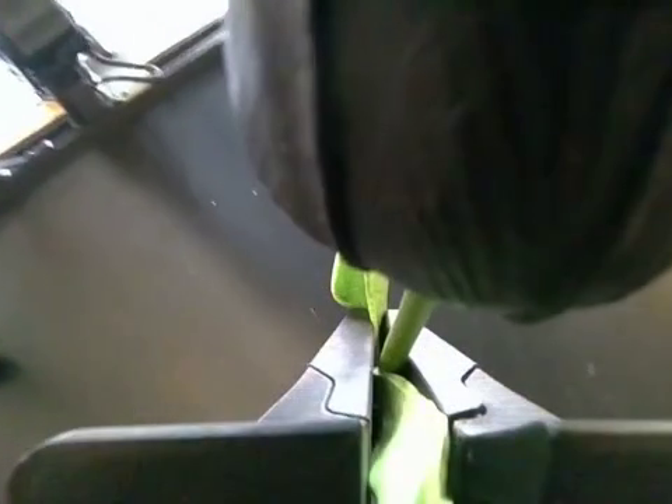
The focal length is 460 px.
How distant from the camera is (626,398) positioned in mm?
265

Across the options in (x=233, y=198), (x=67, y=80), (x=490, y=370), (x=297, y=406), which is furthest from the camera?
(x=67, y=80)

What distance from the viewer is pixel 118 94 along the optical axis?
22.89 inches

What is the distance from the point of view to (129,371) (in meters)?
0.37

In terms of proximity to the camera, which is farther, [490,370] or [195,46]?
[195,46]

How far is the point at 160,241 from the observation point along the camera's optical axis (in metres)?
0.45

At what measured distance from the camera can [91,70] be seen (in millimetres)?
574

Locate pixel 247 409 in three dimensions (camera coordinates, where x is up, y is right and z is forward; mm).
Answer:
(-112, -63, 325)

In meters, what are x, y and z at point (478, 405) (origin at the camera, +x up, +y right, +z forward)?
(-0.021, 0.020, 0.063)

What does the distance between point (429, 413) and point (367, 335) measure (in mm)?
23

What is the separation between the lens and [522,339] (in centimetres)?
30.1

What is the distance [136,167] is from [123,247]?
117 millimetres

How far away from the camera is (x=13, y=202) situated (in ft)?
1.82

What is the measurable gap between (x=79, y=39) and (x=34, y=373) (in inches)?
14.58

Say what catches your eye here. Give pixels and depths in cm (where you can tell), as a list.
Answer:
- leaf (406, 429)
- stem (395, 333): 8.7 cm

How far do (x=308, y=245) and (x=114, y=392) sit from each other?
0.20m

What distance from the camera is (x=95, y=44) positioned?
602 mm

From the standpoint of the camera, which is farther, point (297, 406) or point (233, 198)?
point (233, 198)
